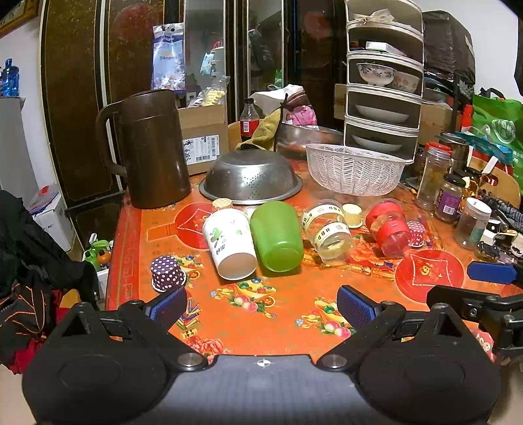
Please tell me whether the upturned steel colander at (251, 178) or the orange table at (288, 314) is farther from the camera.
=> the upturned steel colander
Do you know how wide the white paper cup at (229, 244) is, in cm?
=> 5.8 centimetres
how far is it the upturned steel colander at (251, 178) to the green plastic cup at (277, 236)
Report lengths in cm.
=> 23.8 centimetres
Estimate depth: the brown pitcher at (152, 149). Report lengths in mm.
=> 459 millimetres
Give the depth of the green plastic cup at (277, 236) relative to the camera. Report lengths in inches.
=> 12.2 inches
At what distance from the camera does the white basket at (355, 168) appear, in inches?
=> 16.9 inches
